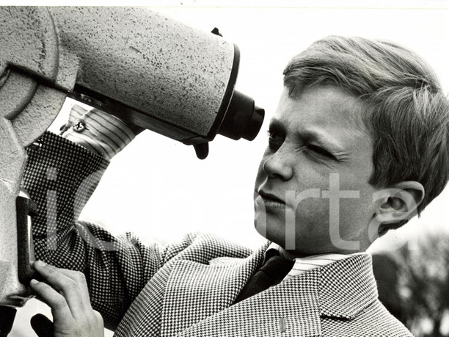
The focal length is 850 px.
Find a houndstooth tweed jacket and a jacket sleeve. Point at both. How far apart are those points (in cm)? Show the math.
Houndstooth tweed jacket: pixel (209, 332), depth ~ 77.7 cm
Jacket sleeve: pixel (85, 241), depth ~ 82.2 cm
Gap across the image ~ 14.7 cm
Depth gap = 82.2 - 77.7 = 4.5 cm
Distance = sqrt(gap across the image**2 + depth gap**2) = sqrt(14.7**2 + 4.5**2) = 15.4 cm
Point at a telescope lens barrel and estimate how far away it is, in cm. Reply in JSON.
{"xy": [242, 118], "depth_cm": 77.5}
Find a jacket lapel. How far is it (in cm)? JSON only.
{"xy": [254, 311], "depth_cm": 79.0}
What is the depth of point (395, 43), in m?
0.84
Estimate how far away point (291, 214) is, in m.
0.78
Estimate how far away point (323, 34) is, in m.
0.85
